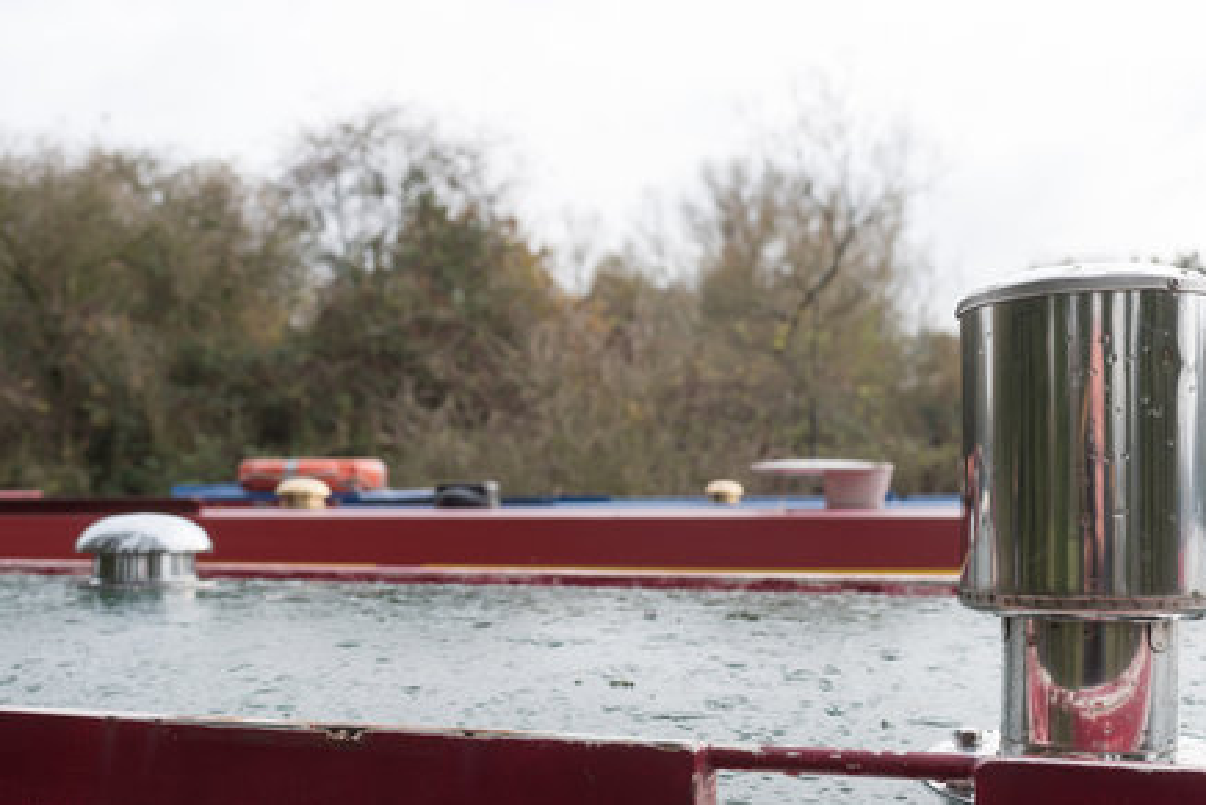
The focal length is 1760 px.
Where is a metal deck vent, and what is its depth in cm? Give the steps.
Position in the image: (145, 549)
Opposite edges: (78, 549), (211, 549)
Size in pixels = 211 - 78 = 133 px
Physical size ≈ 21.5 cm
Distance from the camera = focal length · physical size / size in pixels = 1760 · 21.5 / 133 = 284.5 cm
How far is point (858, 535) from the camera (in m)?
2.911
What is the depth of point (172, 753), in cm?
159.8
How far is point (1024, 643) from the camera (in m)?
1.643
